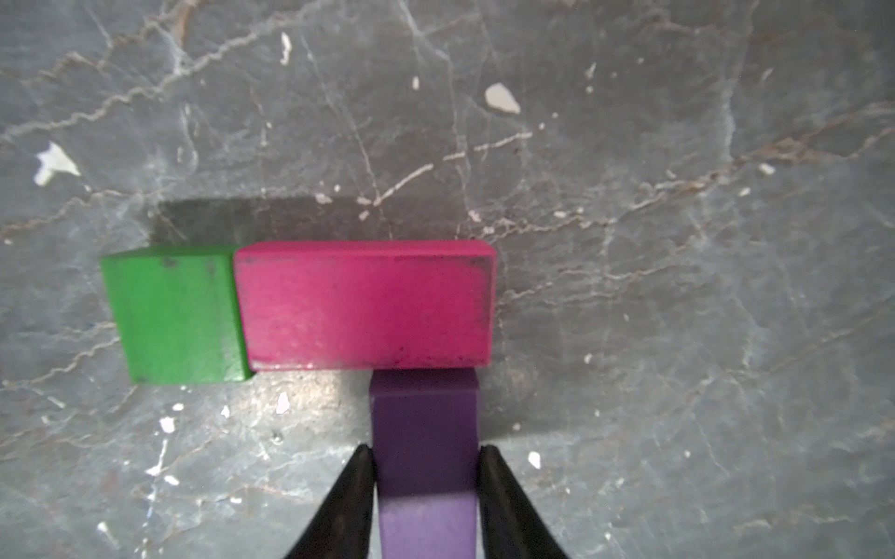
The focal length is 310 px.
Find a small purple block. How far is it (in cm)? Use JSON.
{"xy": [424, 404], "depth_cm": 8.1}
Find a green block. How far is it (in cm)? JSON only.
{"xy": [169, 286], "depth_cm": 7.1}
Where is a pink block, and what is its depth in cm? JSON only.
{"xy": [380, 303], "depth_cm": 7.4}
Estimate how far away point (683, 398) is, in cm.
10.3
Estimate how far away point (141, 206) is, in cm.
8.0
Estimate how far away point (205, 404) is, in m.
0.096
